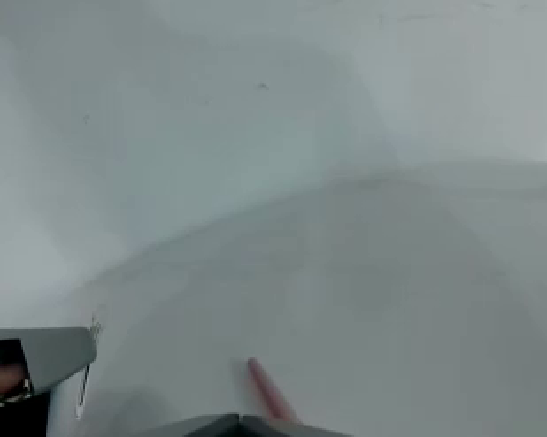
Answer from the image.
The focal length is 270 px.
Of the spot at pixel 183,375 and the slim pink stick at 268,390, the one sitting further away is the spot at pixel 183,375.
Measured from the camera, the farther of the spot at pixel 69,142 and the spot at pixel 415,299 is the spot at pixel 69,142.
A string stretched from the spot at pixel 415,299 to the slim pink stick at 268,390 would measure 10.7 centimeters.
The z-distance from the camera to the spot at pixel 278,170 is 30.3 centimeters.
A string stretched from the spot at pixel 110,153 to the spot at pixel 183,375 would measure 23.7 centimeters.
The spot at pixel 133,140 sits 26.0 centimeters from the camera.
